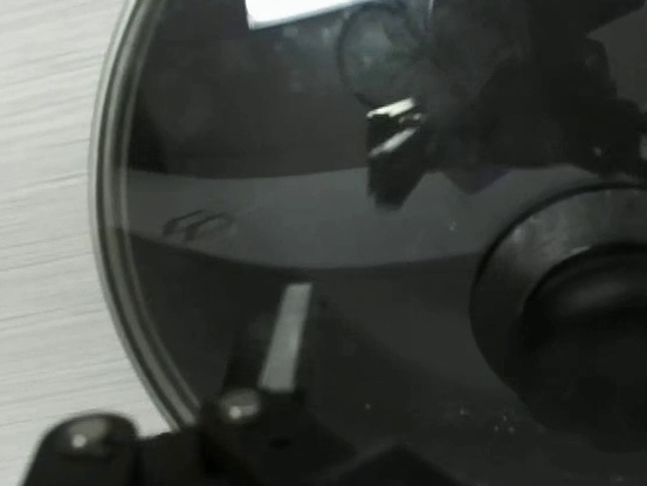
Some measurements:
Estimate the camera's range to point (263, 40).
The depth is 0.184 metres.
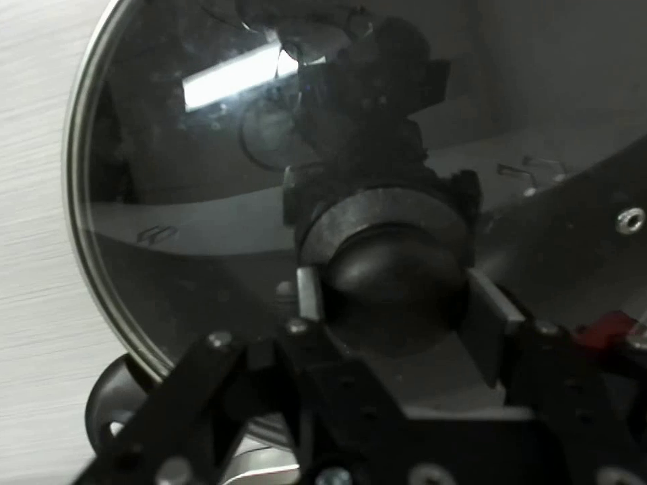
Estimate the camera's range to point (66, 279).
The depth is 0.337 metres.
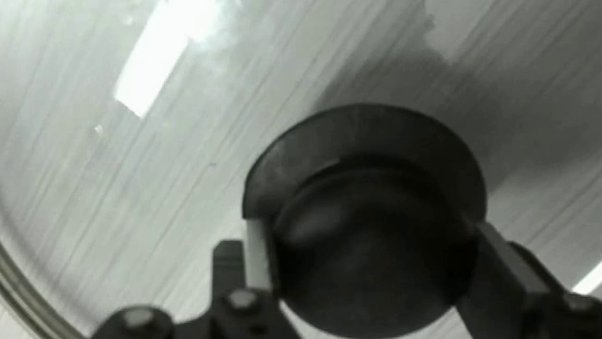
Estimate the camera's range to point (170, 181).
The depth is 0.212 metres.
